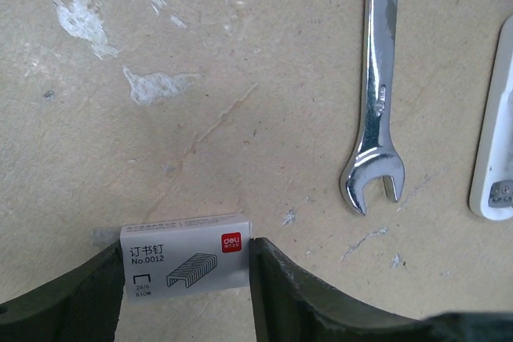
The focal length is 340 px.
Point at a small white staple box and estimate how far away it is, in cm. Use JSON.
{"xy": [184, 255], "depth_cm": 13.9}
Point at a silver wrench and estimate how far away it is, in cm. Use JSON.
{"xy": [376, 161], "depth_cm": 16.2}
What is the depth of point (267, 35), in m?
0.144
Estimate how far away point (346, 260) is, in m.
0.177
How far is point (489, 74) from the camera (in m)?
0.170
